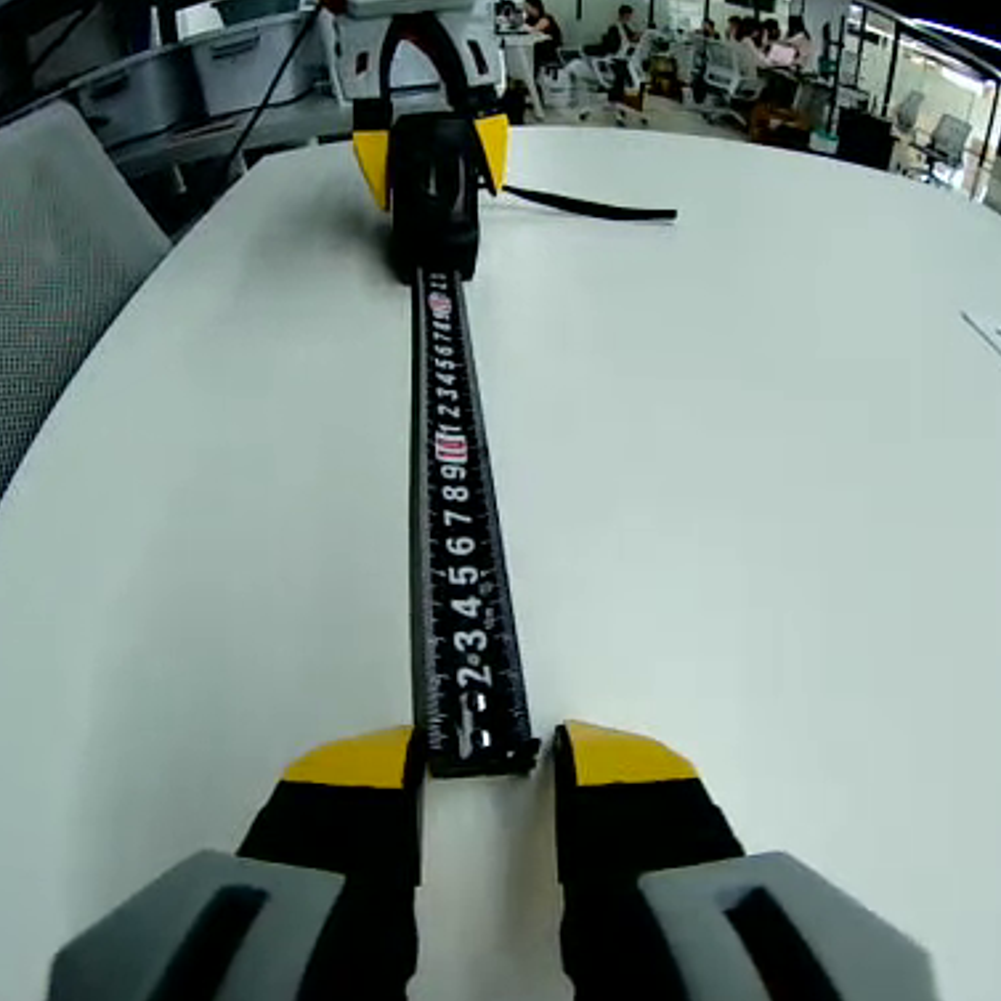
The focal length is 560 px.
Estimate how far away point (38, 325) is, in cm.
25.4
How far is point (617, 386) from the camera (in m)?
0.223
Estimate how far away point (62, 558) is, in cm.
15.9
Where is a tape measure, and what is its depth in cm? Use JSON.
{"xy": [471, 696], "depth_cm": 12.1}
